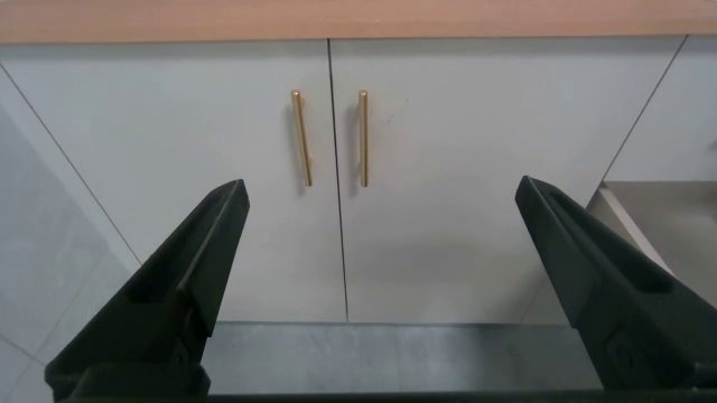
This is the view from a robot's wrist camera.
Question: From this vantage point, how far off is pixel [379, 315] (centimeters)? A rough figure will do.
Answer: Maybe 78 centimetres.

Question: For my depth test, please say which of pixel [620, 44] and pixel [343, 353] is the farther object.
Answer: Pixel [343, 353] lies farther out.

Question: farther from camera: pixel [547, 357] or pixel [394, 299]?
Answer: Pixel [547, 357], by depth.

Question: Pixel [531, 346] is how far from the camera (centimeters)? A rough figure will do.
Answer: Roughly 88 centimetres from the viewpoint.

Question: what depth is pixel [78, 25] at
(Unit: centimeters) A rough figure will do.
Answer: 36 centimetres.

